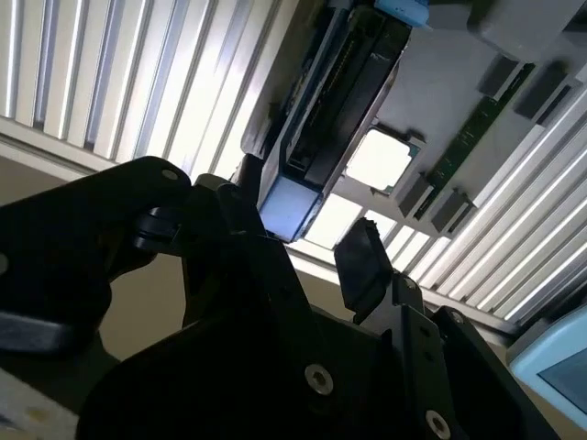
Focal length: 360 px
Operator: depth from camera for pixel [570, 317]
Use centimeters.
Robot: 35.6 centimetres.
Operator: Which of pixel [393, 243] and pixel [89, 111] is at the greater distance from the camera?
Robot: Pixel [393, 243].
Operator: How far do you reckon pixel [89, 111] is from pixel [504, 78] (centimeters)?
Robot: 32.0 centimetres.
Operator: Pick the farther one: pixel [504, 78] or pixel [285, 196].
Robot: Pixel [504, 78].
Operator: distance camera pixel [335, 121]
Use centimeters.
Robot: 13.7 centimetres.
